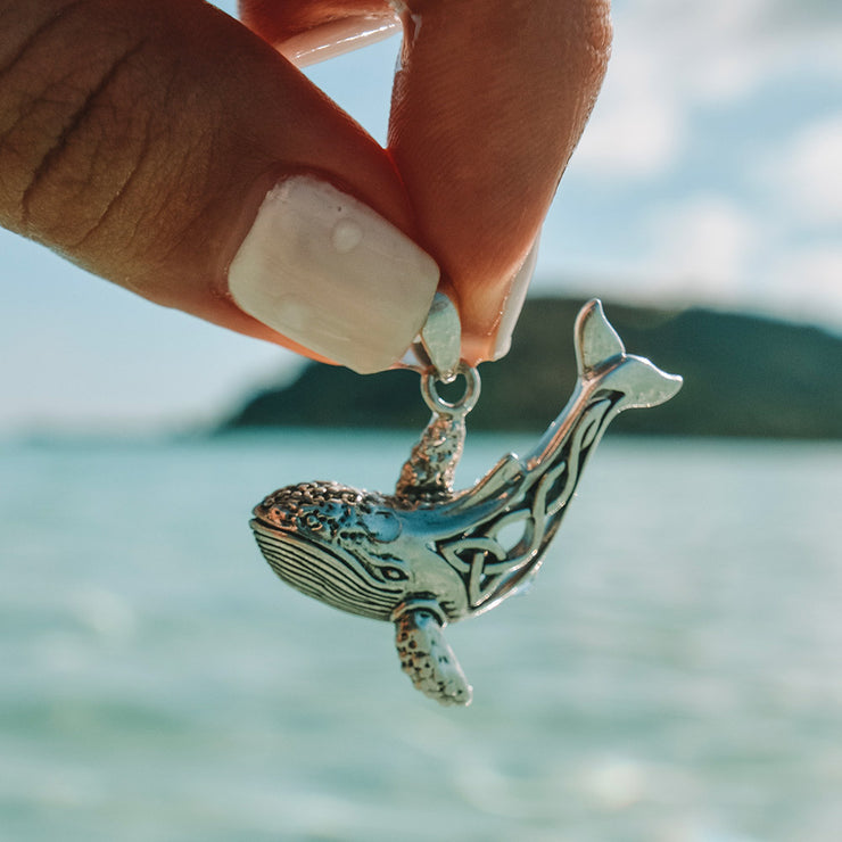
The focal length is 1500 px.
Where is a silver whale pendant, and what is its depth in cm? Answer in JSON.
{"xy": [443, 526], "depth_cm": 12.0}
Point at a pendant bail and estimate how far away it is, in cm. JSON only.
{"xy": [438, 343], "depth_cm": 11.3}
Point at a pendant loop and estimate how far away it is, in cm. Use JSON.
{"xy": [453, 405], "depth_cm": 12.6}
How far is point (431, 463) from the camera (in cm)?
12.4
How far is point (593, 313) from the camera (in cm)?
12.0
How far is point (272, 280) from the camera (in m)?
0.104
